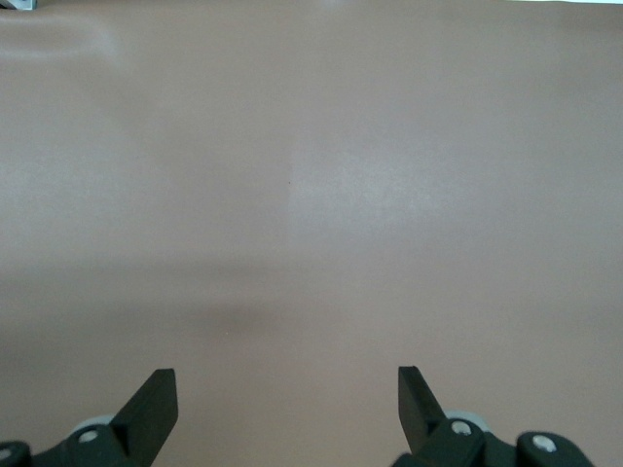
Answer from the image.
how far away is the surface at (146, 58) from the surface at (245, 75)
(in millimetres) Just the number.
Answer: 160
The surface at (342, 60) to the surface at (299, 177), how far in millimetres? Just the number.
Answer: 200
Distance of the surface at (245, 75) from the lens in millimetres? Just the number.
Answer: 601
From where this photo was taken, how far away is the surface at (342, 60) in millimetres? Just the number.
Answer: 603
How far away does the surface at (34, 159) sit from the point where this was shot in millimetres? Just the number.
Answer: 597
